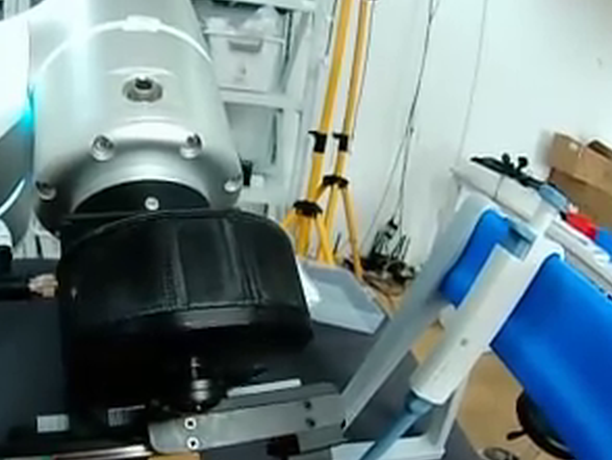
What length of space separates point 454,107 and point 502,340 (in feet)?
8.746

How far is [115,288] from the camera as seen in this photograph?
0.287 ft

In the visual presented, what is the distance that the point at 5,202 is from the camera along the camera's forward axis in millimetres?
226

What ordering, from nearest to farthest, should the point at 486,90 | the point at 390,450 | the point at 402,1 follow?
1. the point at 390,450
2. the point at 402,1
3. the point at 486,90

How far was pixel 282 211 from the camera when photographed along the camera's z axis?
7.501ft

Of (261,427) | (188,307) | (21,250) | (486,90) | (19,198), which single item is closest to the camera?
(188,307)

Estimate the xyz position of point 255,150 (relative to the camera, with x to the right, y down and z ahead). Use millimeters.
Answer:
(-257, -423, 2318)

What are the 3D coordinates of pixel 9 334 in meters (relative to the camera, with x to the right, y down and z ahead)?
(-0.353, 0.117, 0.429)

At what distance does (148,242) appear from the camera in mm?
92

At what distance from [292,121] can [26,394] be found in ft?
6.481

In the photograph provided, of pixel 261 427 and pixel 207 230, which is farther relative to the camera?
pixel 261 427

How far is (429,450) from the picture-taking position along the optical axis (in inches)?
15.98

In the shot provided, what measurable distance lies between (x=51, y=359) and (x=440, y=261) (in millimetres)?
409

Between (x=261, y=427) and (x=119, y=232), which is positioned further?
(x=261, y=427)

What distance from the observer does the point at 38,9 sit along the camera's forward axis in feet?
0.674

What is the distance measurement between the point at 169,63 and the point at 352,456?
36.7 centimetres

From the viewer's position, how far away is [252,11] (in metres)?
1.824

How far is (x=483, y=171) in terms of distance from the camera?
86.57 inches

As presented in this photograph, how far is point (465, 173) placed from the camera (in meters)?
2.321

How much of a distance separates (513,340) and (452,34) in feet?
8.755

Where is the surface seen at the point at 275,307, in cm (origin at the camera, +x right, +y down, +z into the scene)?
(-0.7, 1.7, 9.8)

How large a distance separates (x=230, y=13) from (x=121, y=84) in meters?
1.900

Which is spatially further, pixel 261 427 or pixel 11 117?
pixel 11 117
